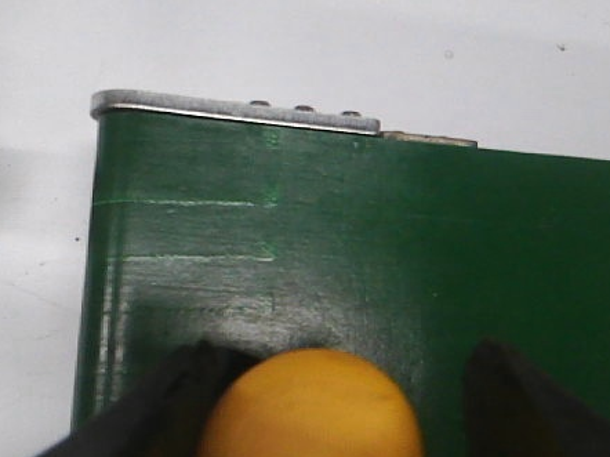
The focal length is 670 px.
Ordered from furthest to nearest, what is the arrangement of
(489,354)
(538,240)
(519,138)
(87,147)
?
1. (519,138)
2. (87,147)
3. (538,240)
4. (489,354)

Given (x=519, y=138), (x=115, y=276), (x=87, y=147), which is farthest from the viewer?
(x=519, y=138)

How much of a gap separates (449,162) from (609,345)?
7.6 cm

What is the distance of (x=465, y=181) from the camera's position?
20.5 centimetres

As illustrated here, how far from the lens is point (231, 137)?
0.192 metres

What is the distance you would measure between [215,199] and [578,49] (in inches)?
7.91

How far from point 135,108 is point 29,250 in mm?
86

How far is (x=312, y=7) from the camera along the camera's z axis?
0.281 metres

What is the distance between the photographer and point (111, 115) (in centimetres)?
19.0

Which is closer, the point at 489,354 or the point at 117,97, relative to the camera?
the point at 489,354

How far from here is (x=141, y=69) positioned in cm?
26.3

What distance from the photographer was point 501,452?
10.3 centimetres

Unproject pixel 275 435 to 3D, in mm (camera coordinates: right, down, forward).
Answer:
(-5, 34, 111)

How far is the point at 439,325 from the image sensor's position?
0.644 ft

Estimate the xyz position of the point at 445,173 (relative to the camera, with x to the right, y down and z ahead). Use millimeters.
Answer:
(43, -17, 204)

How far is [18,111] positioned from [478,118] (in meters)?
0.181

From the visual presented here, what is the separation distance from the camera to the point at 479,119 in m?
0.287

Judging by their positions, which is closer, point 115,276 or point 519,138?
point 115,276

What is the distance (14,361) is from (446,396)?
0.147 m

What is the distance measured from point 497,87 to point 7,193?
7.86 inches

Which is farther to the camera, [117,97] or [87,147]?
[87,147]

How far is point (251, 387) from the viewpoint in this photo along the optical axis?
0.390ft

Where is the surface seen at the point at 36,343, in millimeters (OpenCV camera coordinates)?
(-93, 40, 241)
